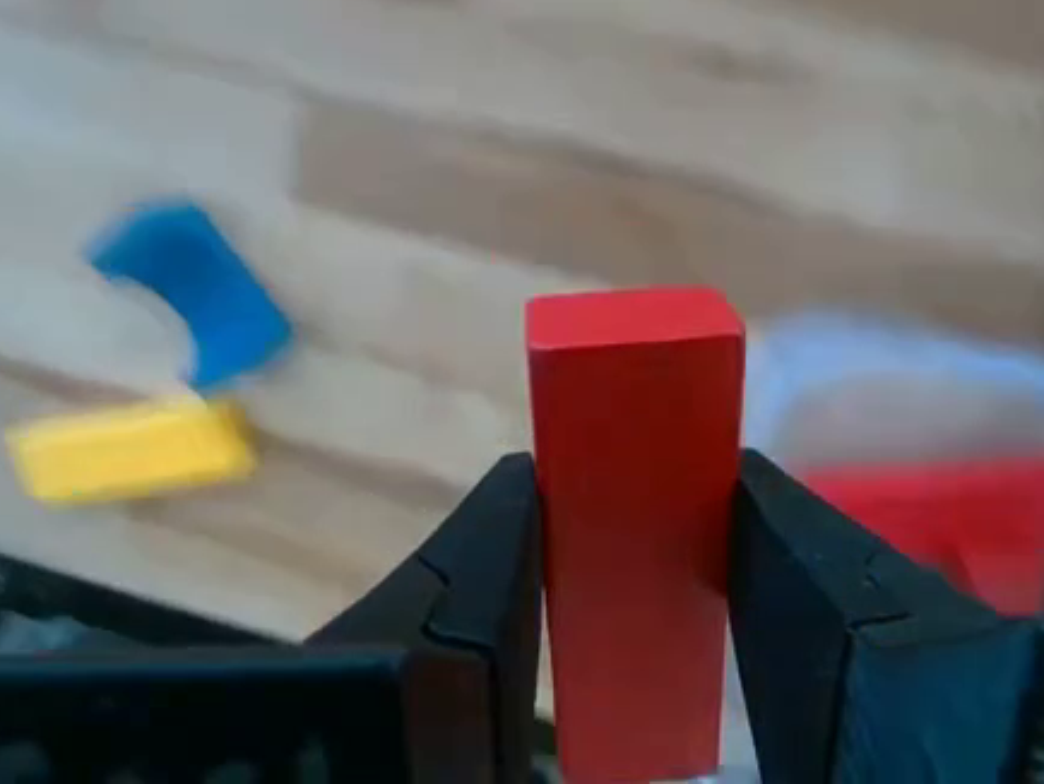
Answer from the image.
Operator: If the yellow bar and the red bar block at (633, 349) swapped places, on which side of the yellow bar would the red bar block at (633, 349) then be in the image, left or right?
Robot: left
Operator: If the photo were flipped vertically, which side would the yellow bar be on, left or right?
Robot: left
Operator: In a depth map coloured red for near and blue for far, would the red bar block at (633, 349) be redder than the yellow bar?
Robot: yes
